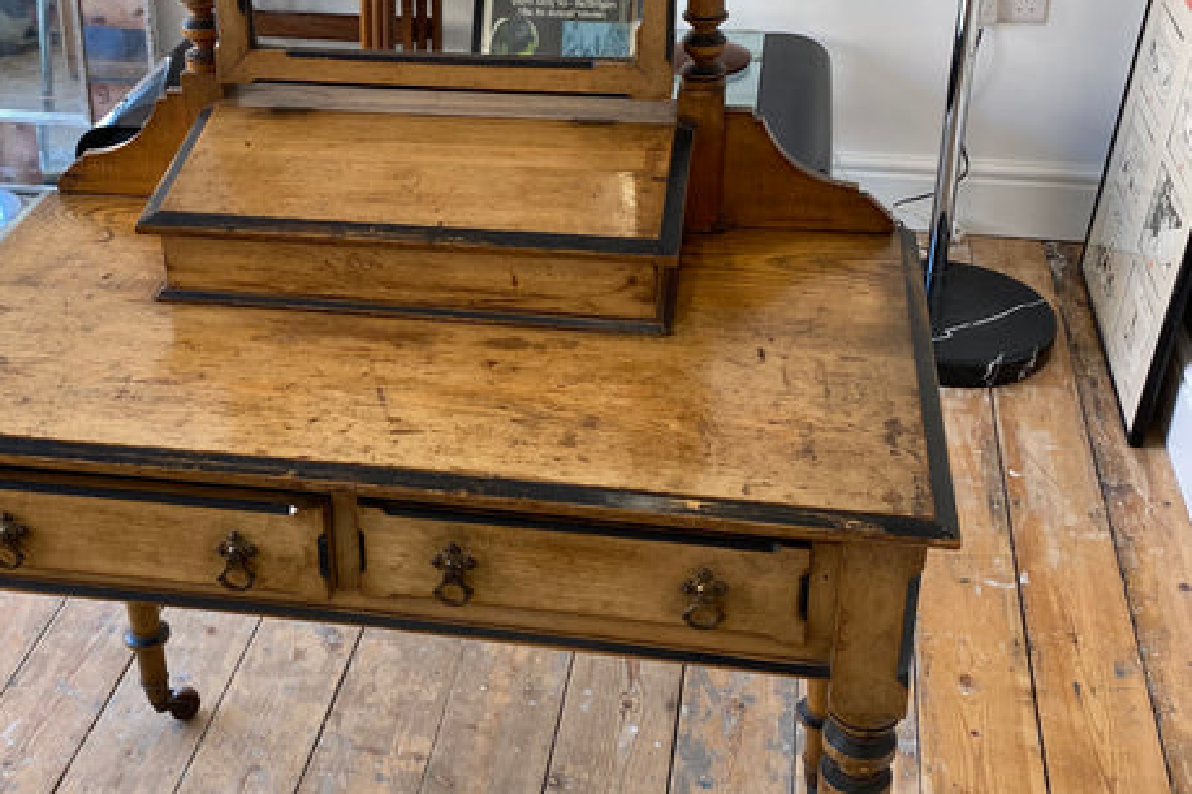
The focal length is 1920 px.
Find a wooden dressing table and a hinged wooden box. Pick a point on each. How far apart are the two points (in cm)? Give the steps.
Wooden dressing table: at (422, 394), depth: about 146.8 cm
Hinged wooden box: at (425, 214), depth: about 156.6 cm
Difference in the image plane: about 13.9 cm
Depth difference = 156.6 - 146.8 = 9.8 cm
Distance = sqrt(difference in the image plane^2 + depth difference^2) = sqrt(13.9^2 + 9.8^2) = 17.0 cm
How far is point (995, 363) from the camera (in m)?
2.65
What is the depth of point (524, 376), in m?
1.49
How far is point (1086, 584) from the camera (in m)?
2.23
